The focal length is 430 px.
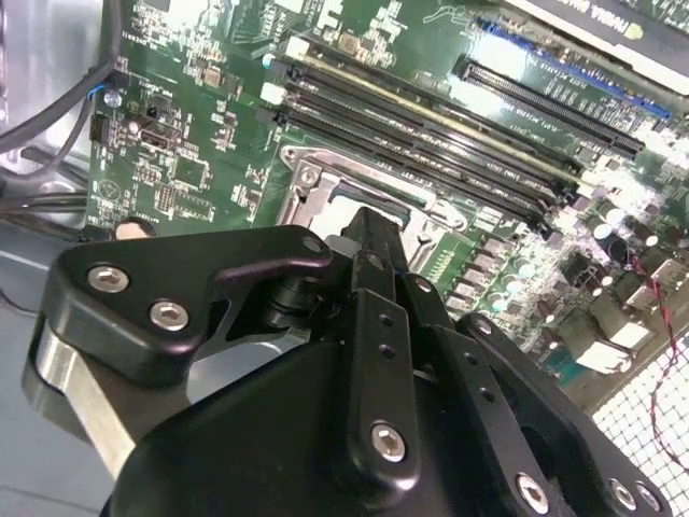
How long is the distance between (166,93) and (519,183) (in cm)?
17.8

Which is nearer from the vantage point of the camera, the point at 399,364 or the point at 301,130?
the point at 399,364

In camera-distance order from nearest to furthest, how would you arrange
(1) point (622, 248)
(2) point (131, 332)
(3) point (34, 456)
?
(2) point (131, 332)
(3) point (34, 456)
(1) point (622, 248)

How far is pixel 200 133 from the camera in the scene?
21.2cm

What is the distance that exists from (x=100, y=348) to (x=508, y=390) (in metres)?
0.09

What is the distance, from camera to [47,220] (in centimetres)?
26.5

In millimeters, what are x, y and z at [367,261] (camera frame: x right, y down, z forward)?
(7, 1, 120)

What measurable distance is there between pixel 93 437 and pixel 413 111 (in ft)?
0.58

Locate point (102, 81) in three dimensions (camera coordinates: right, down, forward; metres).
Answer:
(-0.113, -0.082, 0.199)

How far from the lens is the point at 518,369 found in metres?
0.10

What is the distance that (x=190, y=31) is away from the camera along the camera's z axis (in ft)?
0.62

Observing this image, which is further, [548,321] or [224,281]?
[548,321]

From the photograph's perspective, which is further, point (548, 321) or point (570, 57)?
point (548, 321)

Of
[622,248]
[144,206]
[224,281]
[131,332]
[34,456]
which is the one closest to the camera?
[131,332]

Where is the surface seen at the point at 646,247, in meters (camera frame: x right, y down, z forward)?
(0.164, -0.005, 0.228)

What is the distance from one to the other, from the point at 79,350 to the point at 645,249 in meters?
0.26

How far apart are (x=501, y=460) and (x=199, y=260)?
65 millimetres

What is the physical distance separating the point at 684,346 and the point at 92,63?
1.073 feet

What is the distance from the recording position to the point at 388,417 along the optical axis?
2.63 inches

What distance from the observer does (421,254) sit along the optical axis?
0.23 m

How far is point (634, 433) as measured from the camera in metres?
0.22

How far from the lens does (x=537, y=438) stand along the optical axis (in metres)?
0.10

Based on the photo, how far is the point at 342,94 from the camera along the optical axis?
194 millimetres
